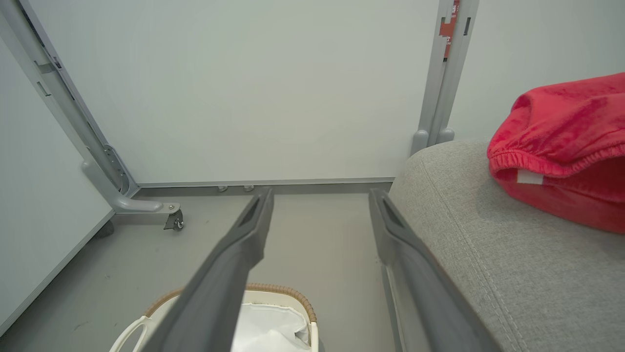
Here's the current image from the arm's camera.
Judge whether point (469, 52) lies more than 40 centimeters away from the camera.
Yes.
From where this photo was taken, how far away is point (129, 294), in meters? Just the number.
0.60
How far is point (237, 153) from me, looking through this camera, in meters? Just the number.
0.75
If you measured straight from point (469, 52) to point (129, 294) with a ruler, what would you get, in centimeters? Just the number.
102
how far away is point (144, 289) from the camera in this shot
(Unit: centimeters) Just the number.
60
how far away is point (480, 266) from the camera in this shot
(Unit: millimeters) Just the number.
231
